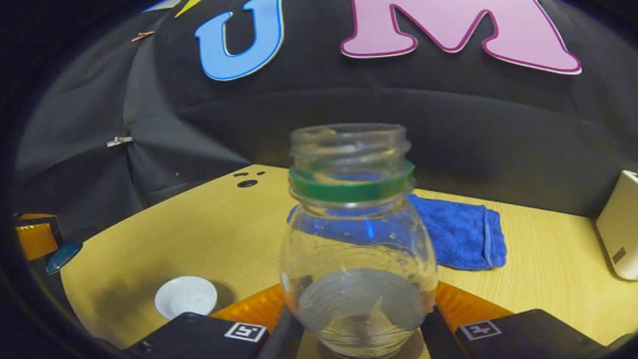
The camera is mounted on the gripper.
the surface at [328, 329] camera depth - 7.3cm
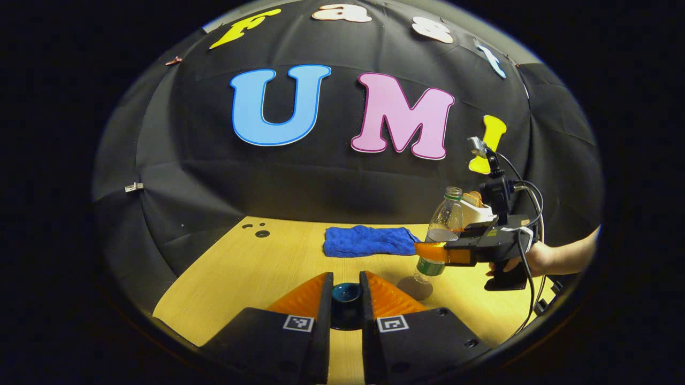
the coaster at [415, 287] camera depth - 35.4cm
